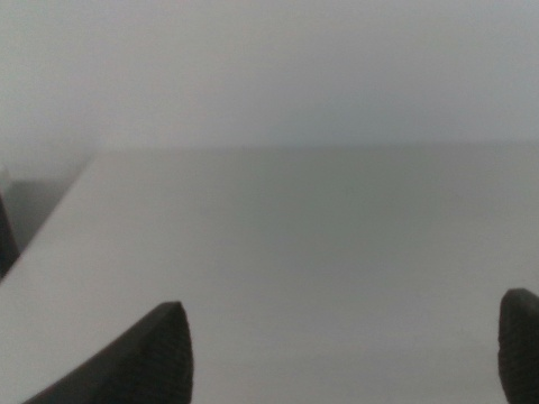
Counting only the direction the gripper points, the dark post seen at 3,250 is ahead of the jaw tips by 26 cm.
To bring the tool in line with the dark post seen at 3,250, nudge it left.
